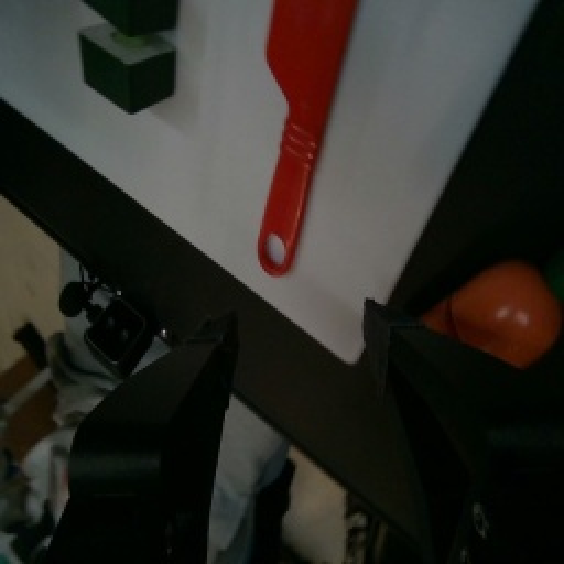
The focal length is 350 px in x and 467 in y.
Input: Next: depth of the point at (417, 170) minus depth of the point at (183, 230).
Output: -3.6 inches
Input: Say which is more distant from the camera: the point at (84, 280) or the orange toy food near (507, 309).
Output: the point at (84, 280)
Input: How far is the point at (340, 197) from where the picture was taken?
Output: 7.2 inches
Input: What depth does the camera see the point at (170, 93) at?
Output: 8.3 inches
